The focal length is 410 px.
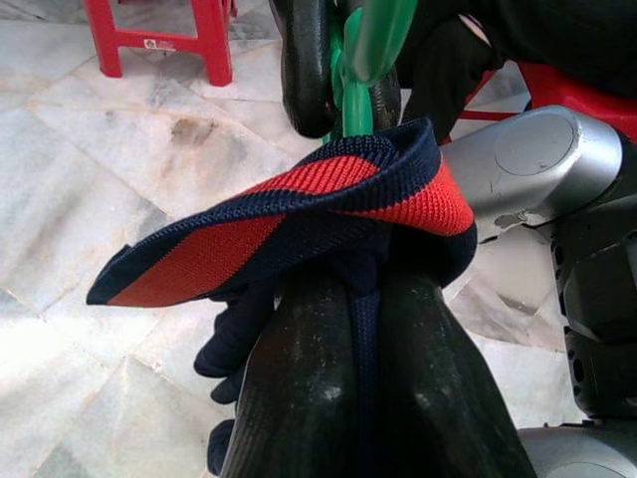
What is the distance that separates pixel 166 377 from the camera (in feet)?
2.58

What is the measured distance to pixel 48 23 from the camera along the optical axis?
3.500 ft

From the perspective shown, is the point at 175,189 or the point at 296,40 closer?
the point at 296,40

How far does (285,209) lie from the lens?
61mm

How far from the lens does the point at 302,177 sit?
65 millimetres

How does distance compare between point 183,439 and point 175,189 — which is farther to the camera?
point 175,189

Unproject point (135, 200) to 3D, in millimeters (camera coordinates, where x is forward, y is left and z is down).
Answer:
(938, 437, -90)

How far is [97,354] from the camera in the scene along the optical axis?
78.1 centimetres

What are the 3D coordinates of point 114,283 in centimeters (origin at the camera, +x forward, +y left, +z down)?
(7.7, 4.0, 0.8)

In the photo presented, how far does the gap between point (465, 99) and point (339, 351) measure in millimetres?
765

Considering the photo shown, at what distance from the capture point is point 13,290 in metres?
0.81

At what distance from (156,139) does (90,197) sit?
216 millimetres

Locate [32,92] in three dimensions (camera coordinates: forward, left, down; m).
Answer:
(0.992, 0.722, -0.365)

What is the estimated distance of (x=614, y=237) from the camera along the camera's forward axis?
0.782 feet

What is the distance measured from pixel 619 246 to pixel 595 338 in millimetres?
56

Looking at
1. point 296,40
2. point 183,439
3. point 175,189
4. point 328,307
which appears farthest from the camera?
point 175,189

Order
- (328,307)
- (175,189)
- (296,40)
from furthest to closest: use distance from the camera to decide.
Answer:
(175,189), (296,40), (328,307)

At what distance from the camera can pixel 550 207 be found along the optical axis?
283 mm

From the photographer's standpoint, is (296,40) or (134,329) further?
(134,329)

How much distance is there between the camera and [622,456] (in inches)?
7.94

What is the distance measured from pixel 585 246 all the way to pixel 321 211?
10.15 inches

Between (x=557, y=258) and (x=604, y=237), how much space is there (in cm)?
4.4

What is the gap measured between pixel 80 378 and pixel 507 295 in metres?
0.97
